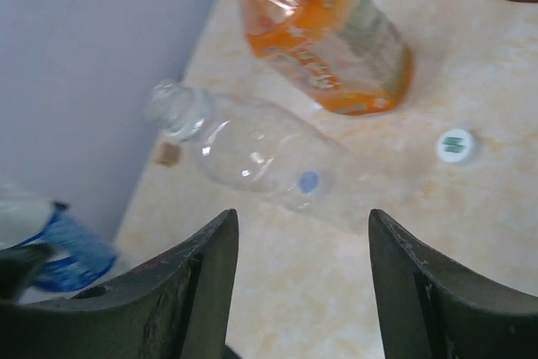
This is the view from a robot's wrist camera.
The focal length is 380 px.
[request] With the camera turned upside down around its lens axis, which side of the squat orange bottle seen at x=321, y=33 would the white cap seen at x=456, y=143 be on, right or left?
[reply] left
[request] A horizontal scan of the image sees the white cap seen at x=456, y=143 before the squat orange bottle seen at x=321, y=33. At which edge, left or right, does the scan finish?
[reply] left
